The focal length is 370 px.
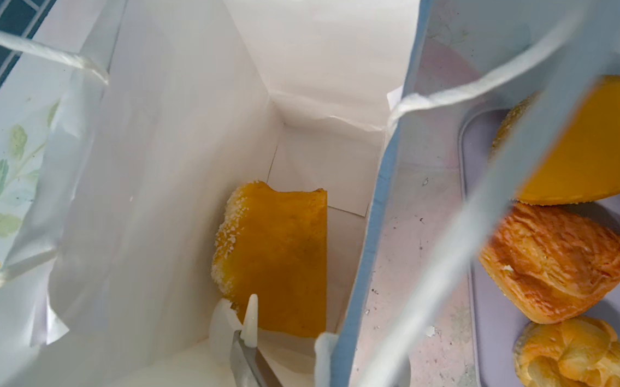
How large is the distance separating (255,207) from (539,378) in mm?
257

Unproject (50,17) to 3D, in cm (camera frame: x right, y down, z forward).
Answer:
(-33.3, -21.0, 48.6)

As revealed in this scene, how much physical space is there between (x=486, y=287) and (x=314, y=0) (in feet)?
0.95

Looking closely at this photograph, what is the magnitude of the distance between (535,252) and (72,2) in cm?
58.8

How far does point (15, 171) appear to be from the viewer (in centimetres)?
45.2

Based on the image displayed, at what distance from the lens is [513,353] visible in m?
0.33

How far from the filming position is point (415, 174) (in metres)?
0.38

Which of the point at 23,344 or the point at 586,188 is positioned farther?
the point at 586,188

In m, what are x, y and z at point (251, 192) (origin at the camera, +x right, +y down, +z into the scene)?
(-0.042, 0.001, 0.268)

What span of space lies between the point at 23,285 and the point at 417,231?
0.32 m

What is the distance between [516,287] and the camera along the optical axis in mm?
307

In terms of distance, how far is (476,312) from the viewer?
343 mm

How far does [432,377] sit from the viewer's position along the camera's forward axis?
342 millimetres

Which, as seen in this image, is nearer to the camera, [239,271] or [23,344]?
[23,344]

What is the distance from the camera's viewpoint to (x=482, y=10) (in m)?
0.39

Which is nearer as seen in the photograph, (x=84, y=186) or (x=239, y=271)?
(x=84, y=186)

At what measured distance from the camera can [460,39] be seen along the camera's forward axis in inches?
15.37

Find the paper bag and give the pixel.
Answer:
[204, 33]
